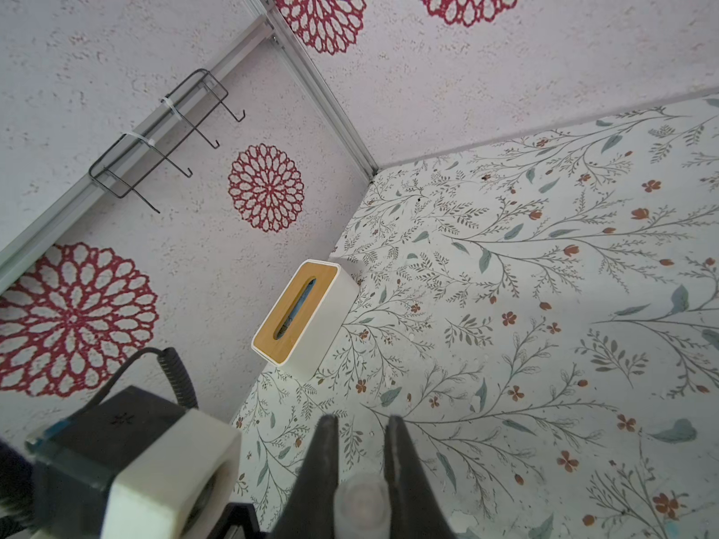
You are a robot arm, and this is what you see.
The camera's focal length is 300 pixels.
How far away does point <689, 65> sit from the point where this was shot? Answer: 0.378 m
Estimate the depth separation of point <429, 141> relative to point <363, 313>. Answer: 0.164 m
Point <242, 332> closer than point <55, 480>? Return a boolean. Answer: False
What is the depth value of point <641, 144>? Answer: 0.370 m
